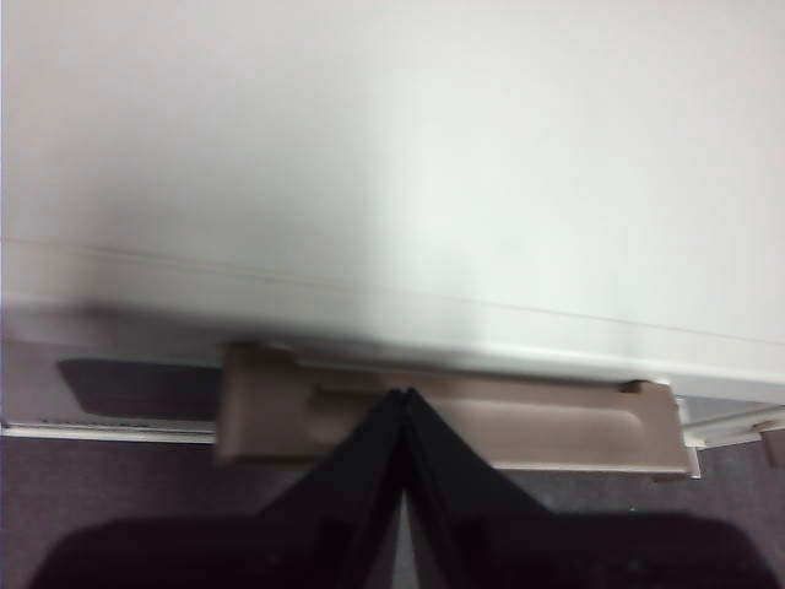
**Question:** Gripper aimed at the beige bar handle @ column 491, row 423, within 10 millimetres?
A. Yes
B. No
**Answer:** B.

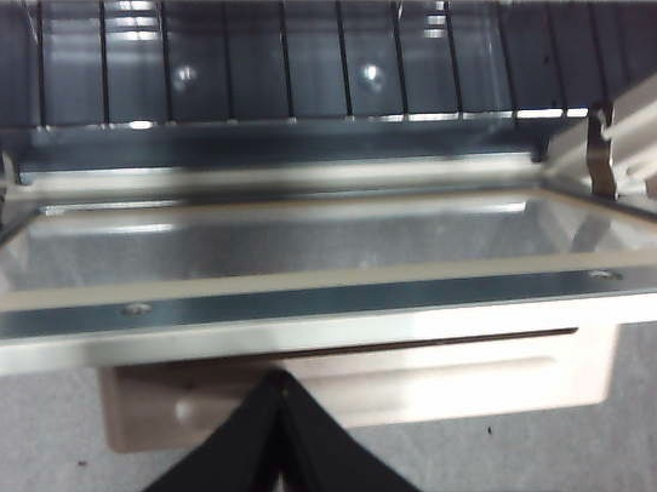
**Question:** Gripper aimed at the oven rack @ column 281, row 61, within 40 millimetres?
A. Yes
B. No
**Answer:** B.

